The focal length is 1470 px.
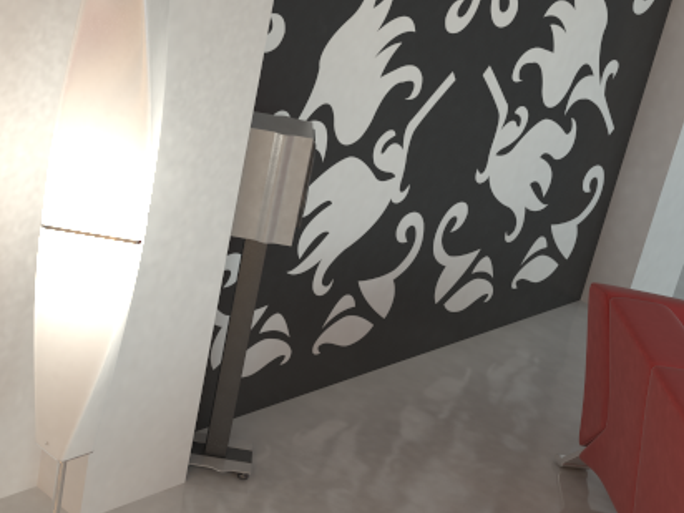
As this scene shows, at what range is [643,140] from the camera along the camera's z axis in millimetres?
5888

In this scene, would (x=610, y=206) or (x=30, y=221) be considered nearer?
(x=30, y=221)

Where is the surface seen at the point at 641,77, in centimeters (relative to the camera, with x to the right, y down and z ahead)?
(115, -69, 579)

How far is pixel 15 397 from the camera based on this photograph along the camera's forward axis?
3977mm

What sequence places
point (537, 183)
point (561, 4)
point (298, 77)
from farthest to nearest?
point (537, 183)
point (561, 4)
point (298, 77)

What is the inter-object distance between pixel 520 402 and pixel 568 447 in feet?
0.97

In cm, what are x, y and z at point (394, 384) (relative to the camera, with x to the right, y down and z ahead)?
(18, 45, 520)

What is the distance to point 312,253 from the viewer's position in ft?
15.4

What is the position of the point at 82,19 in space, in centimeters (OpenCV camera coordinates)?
(-56, -51, 315)

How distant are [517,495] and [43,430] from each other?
5.65ft

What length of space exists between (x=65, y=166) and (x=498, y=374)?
2.58 meters

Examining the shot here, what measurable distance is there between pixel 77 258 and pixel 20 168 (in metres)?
0.44

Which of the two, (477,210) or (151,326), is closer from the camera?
(151,326)

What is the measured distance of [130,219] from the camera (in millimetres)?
3293

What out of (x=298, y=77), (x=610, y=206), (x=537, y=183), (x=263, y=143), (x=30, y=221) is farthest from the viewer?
(x=610, y=206)

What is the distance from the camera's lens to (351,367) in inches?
203

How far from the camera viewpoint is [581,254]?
238 inches

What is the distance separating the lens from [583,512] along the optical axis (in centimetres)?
468

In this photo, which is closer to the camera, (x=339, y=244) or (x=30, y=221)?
(x=30, y=221)

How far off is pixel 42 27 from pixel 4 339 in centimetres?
86

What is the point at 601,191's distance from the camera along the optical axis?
5949 millimetres

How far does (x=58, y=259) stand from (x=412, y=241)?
6.48ft

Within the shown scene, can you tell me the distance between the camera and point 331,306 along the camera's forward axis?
16.1 feet
